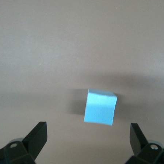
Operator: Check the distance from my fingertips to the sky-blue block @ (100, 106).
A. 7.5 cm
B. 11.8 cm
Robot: B.
